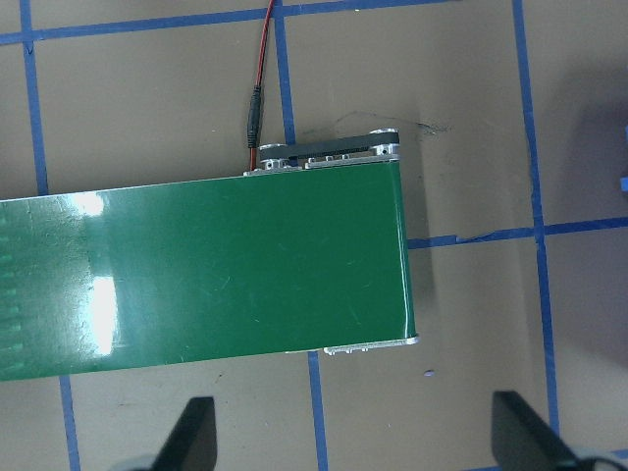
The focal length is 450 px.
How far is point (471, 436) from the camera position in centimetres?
46.1

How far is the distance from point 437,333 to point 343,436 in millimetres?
139

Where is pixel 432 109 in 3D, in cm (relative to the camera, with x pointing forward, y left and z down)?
(44.9, -11.1, -12.2)

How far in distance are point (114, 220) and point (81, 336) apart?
0.325ft

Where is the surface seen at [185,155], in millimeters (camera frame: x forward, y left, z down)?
(440, 130, -75)

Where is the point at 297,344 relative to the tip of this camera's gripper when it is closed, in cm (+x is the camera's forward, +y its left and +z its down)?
(22.0, 2.9, 3.4)

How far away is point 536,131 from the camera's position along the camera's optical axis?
454mm

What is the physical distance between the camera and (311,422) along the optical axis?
0.45 metres

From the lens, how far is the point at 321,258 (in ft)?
1.25

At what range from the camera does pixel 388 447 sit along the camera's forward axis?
0.46 metres

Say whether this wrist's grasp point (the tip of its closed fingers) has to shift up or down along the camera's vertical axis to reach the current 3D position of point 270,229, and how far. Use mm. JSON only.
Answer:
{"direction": "up", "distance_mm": 63}

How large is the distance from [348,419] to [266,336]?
147 mm

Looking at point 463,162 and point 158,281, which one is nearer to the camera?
point 158,281

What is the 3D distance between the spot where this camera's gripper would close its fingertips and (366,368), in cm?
30.6

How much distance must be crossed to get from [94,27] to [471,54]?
368 millimetres

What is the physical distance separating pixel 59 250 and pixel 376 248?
0.26 m

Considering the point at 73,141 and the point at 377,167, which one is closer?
the point at 377,167

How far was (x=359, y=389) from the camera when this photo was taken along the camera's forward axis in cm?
45.4

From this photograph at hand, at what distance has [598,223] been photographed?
1.508 ft

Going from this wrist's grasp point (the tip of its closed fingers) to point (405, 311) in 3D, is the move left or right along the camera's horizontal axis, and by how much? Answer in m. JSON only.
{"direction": "right", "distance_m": 0.062}

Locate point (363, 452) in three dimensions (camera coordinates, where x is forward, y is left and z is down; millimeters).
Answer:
(456, -44, 222)

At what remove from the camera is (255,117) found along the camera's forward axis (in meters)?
0.43

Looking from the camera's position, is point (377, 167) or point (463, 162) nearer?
point (377, 167)

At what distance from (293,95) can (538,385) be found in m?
0.38

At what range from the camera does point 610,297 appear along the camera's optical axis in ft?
1.52
